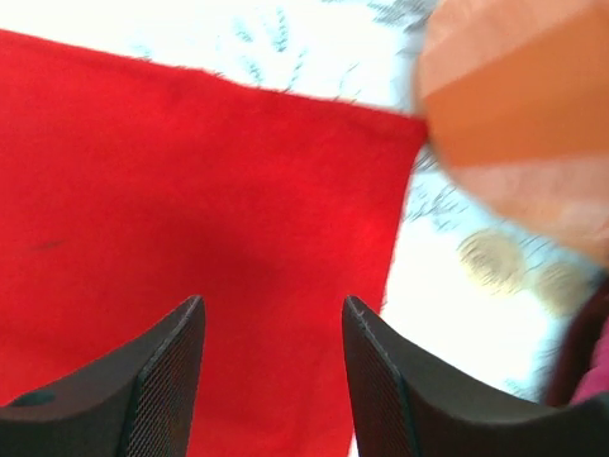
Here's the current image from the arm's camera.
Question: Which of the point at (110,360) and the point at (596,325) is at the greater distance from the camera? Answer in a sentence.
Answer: Of the two, the point at (110,360) and the point at (596,325), the farther is the point at (596,325).

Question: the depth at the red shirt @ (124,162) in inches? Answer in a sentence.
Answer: From the viewpoint of this photo, the red shirt @ (124,162) is 8.0 inches away.

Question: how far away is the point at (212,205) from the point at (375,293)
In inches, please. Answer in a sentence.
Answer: The estimated distance from the point at (212,205) to the point at (375,293) is 3.3 inches.

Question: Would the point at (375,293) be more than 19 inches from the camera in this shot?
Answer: Nope.

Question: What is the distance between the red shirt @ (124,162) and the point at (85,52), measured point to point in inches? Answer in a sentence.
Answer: The straight-line distance between the red shirt @ (124,162) and the point at (85,52) is 1.8 inches.

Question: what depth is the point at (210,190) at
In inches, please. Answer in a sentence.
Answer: The estimated depth of the point at (210,190) from the camera is 8.3 inches.

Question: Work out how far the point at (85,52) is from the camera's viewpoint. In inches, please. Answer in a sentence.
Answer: Seen from the camera, the point at (85,52) lies at a depth of 7.8 inches.

